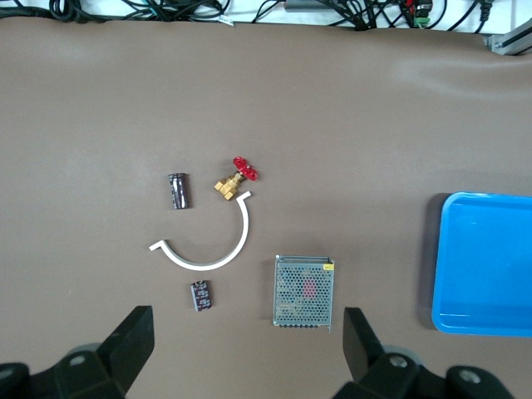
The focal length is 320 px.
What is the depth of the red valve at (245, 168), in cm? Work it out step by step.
Actual size ≈ 5.1 cm
Endpoints: (235, 158), (256, 179)
Size in pixels = √((256 − 235)² + (179 − 158)²) = 30 px
Depth = focal length × actual size ÷ size in pixels = 320 × 5.1 ÷ 30 = 54.4 cm
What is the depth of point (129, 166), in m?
0.569
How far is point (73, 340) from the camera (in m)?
0.572
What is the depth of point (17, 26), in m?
0.548
